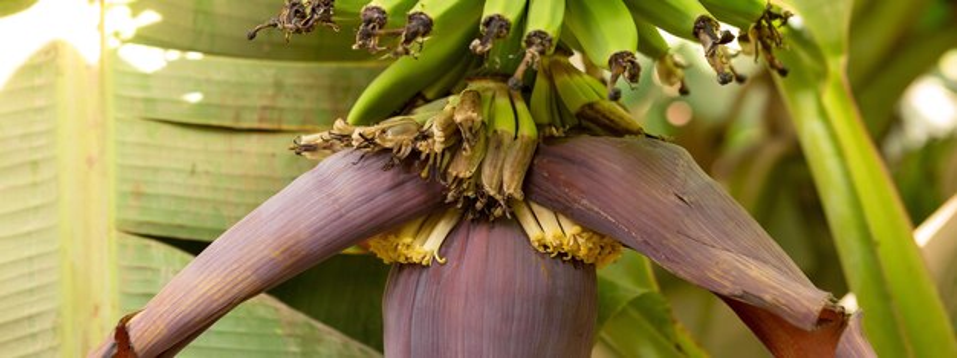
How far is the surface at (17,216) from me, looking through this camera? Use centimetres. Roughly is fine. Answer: 111 centimetres
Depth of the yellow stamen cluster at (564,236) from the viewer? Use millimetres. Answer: 937 millimetres
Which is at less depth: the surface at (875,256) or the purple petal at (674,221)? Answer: the purple petal at (674,221)
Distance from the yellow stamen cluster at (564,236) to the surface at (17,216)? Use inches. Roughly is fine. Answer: 15 inches
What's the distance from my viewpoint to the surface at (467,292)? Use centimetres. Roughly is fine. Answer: 92 centimetres
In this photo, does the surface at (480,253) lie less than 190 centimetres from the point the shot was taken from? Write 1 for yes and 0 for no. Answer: 1
